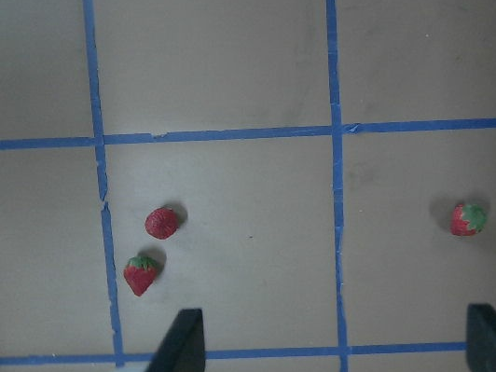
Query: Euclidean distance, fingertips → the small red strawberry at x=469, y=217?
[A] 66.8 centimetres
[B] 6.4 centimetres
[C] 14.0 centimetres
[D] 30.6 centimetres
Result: D
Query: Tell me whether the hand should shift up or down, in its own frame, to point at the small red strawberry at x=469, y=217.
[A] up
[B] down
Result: B
